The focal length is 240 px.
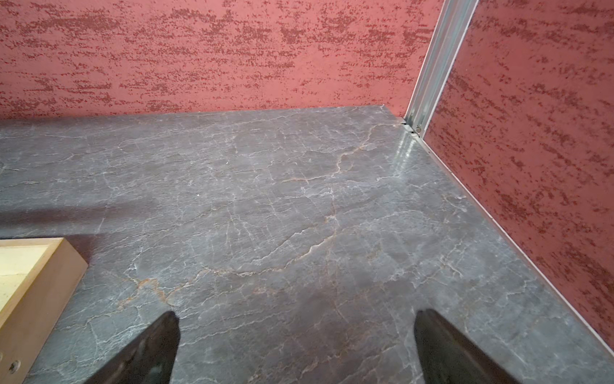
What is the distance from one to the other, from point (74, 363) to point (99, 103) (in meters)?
0.38

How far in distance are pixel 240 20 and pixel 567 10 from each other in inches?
14.98

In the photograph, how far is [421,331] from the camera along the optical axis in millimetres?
97

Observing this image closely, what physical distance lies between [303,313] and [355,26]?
0.39 m

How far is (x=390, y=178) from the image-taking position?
1.069 ft

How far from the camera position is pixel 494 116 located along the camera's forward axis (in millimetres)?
345

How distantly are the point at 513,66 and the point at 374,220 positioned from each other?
260 millimetres

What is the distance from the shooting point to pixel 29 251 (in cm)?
17.9

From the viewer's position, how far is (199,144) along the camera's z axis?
34.7 cm

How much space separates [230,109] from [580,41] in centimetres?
44.9

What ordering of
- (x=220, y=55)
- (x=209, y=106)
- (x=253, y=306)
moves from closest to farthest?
(x=253, y=306) < (x=220, y=55) < (x=209, y=106)

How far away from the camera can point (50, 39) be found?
1.042 ft

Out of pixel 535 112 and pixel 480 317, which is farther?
pixel 535 112

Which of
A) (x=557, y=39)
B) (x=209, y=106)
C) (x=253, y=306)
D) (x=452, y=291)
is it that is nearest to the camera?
(x=253, y=306)

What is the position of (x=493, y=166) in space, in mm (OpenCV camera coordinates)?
(260, -34, 352)

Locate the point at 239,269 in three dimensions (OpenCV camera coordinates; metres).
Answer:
(-0.061, 0.065, 0.220)

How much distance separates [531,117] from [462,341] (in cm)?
33.5

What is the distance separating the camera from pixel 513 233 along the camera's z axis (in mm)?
331

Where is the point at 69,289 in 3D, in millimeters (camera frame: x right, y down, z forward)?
(-190, 73, 188)

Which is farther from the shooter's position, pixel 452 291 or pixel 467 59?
pixel 467 59

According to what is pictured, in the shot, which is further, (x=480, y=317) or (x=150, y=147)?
(x=150, y=147)

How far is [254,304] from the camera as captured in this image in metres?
0.20

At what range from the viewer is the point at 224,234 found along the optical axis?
0.24 metres
